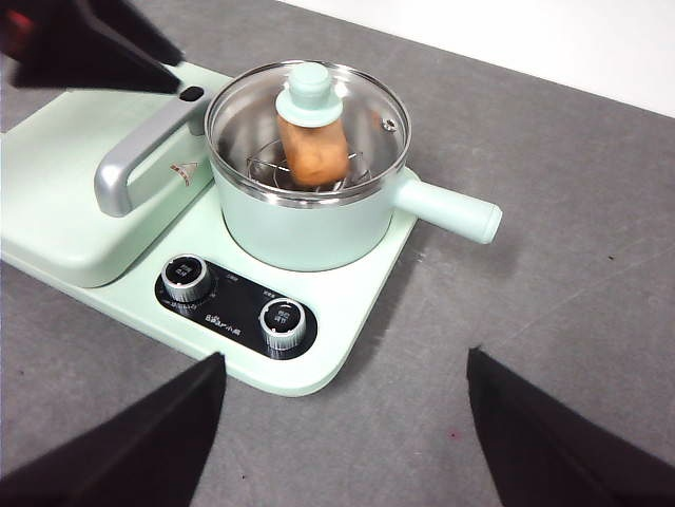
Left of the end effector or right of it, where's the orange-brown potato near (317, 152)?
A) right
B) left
B
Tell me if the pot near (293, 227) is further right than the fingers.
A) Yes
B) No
B
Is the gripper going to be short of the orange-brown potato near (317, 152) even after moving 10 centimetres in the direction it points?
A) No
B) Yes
B
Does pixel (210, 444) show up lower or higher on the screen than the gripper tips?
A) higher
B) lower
B
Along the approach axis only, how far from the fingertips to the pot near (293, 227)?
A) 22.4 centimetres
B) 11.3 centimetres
A
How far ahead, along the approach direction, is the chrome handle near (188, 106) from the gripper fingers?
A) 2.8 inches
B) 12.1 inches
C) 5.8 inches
B
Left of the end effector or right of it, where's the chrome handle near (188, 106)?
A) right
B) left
B
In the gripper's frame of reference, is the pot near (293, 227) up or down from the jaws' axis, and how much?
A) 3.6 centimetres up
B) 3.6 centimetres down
B
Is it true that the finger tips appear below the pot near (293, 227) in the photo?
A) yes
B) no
A
